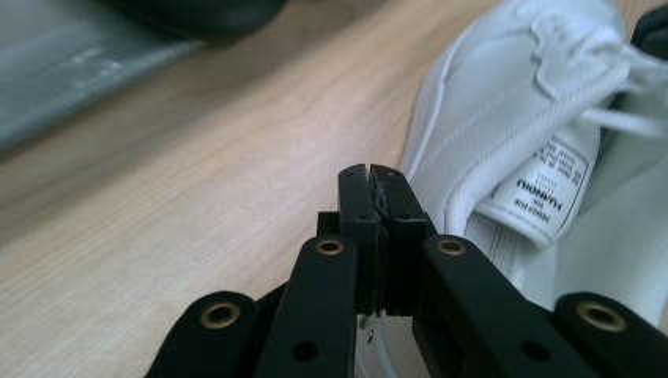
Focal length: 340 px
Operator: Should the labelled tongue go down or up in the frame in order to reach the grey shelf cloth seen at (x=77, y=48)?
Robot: Up.
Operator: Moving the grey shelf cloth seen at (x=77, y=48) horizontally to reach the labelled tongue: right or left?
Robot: Right.
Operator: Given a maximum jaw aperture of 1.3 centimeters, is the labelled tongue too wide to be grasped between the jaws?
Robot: Yes.
